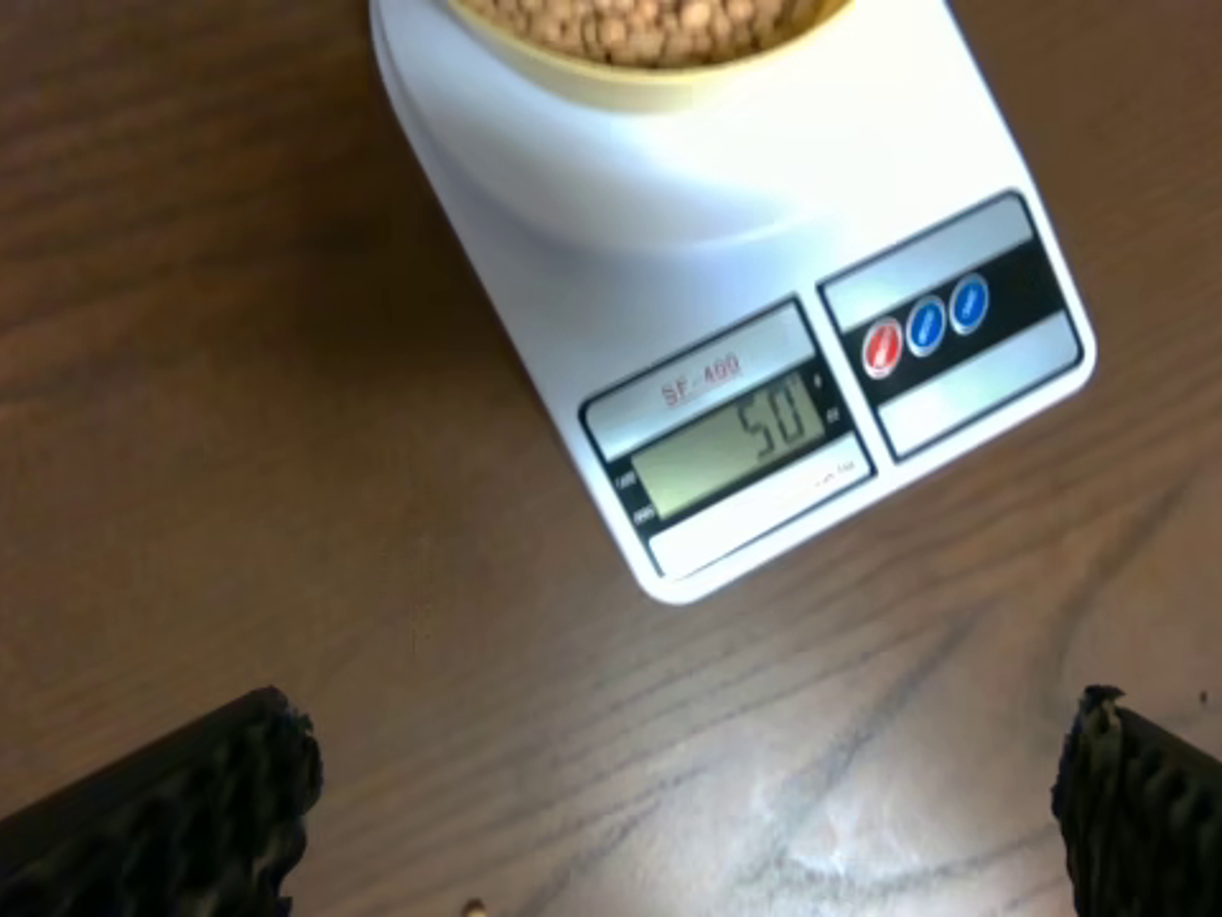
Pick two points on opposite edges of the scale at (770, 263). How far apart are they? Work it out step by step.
Actual size ≈ 15.1 cm
Edges: (500, 318), (977, 73)
Size in the image = sqrt((977 - 500)^2 + (318 - 73)^2) = 536 px
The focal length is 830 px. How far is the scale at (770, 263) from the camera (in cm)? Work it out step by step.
Distance = focal length * actual size / size in the image = 830 * 15.1 / 536 = 23.4 cm
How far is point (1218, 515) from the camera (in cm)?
26.4
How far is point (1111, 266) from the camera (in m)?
0.26
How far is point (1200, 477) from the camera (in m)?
0.26
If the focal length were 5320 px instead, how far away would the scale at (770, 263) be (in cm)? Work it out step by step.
Distance = focal length * actual size / size in the image = 5320 * 15.1 / 536 = 149.9 cm
